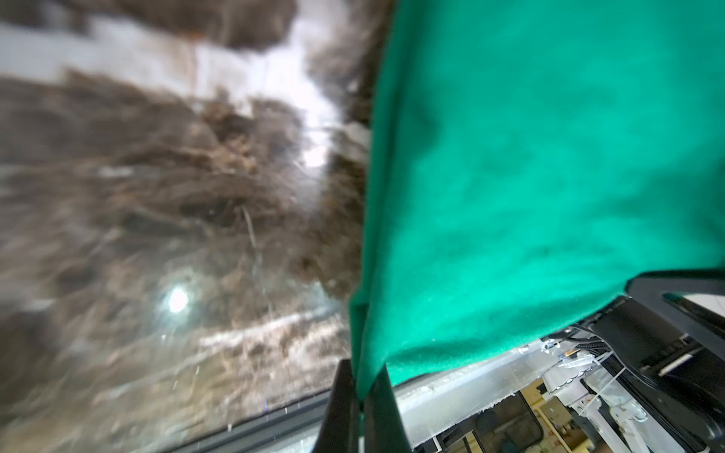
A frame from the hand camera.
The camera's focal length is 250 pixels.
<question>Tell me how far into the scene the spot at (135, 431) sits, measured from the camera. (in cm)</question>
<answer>10.7 centimeters</answer>
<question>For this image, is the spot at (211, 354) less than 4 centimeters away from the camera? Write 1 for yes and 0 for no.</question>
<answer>0</answer>
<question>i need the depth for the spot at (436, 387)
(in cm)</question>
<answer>25.8 centimeters</answer>
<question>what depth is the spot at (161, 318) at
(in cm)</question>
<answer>7.5 centimeters</answer>
